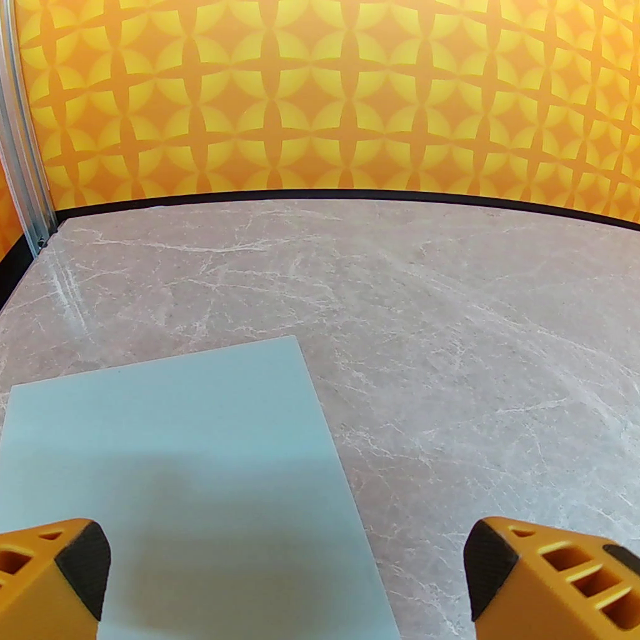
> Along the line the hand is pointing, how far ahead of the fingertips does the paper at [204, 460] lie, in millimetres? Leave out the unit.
92
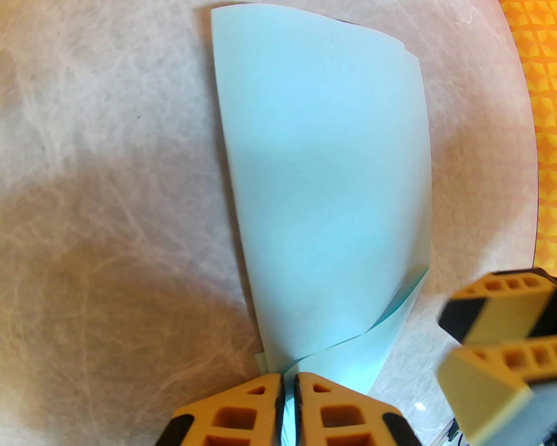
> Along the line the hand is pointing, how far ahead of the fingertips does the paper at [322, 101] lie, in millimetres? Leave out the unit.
29
